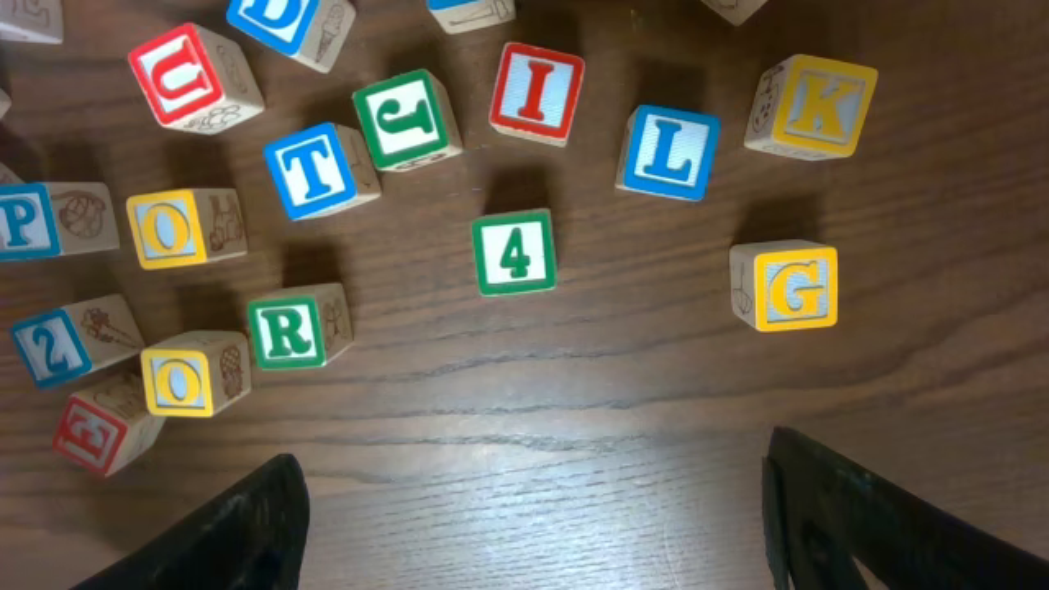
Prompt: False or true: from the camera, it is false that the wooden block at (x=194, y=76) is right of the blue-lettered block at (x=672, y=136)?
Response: true

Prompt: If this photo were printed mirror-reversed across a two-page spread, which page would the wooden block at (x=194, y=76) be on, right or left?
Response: right

